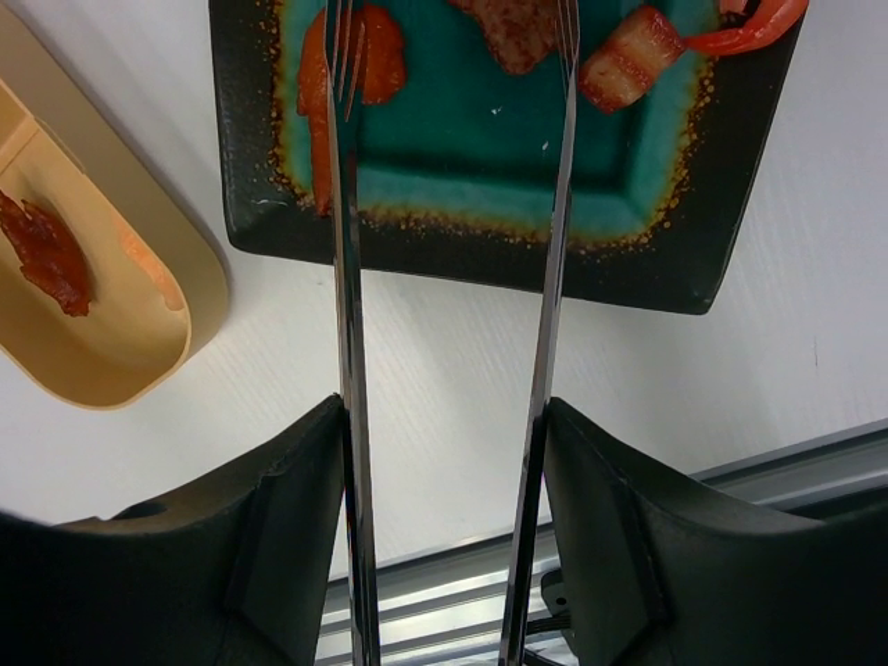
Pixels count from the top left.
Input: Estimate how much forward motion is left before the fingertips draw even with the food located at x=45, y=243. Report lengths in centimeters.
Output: Around 11.9cm forward.
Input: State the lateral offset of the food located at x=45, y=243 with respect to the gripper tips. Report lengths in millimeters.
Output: Roughly 190mm to the left for the food located at x=45, y=243.
